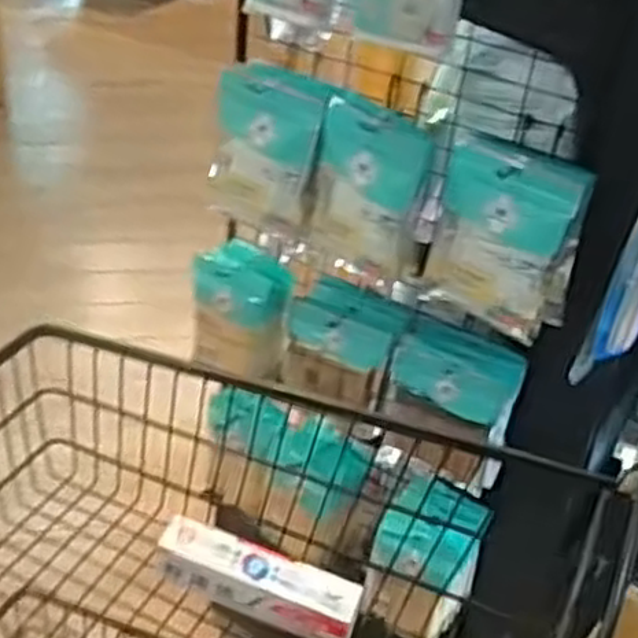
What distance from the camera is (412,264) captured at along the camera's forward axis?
1.01 m

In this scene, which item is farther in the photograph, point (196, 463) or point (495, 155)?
point (196, 463)

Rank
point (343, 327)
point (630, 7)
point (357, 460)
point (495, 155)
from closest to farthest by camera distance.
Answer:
1. point (630, 7)
2. point (495, 155)
3. point (343, 327)
4. point (357, 460)

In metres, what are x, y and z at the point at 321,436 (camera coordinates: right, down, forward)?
(0.004, 0.168, 1.337)

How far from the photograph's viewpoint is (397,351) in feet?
3.40

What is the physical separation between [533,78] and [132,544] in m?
0.59

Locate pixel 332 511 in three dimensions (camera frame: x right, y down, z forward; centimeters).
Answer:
(2.0, 28.8, 140.9)

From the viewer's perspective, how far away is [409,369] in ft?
3.40

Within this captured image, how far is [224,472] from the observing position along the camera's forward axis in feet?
4.68

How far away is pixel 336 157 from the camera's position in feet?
3.17

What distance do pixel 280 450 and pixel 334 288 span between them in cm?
32.3

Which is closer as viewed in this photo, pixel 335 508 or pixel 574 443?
pixel 574 443

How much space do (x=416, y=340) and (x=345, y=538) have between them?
0.51 meters

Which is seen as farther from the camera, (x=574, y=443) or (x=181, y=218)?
(x=181, y=218)

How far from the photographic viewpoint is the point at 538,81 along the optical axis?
35.64 inches

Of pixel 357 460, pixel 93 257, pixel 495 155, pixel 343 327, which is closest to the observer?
pixel 495 155

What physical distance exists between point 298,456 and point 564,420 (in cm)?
42.6

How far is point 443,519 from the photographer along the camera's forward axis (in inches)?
53.71

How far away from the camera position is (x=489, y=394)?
0.99m

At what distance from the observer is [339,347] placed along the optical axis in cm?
108.0

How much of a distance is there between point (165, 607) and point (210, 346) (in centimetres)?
41.3

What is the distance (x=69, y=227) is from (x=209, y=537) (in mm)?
2111

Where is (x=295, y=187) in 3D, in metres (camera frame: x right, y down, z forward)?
(-0.025, -0.143, 1.012)
